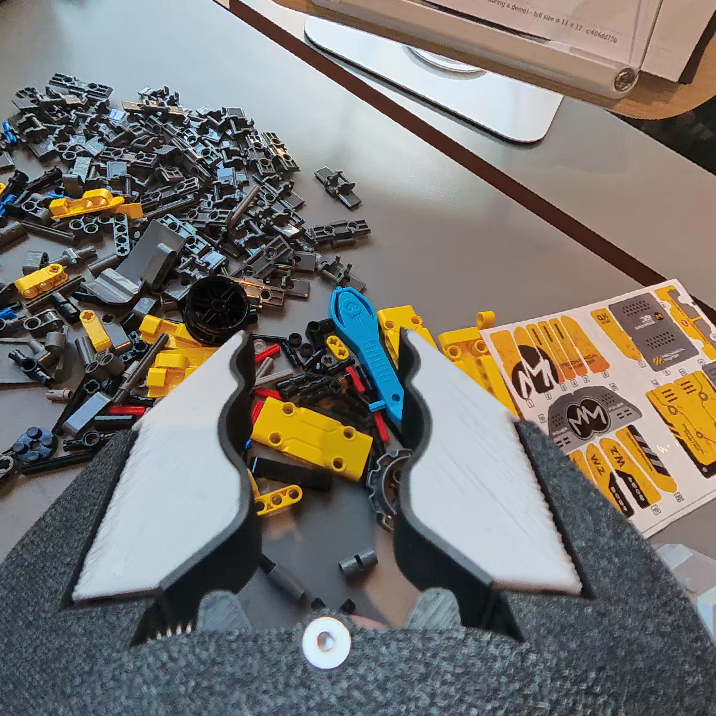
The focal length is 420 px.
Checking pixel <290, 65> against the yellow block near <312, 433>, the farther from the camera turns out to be pixel <290, 65>.
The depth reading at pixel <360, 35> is 0.378 metres.
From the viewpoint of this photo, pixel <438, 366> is 0.116 metres away.
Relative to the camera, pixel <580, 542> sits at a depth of 0.070 metres.
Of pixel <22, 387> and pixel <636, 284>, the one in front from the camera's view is pixel <22, 387>.
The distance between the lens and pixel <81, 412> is 0.179 metres.
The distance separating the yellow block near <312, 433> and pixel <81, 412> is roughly 0.106 metres.
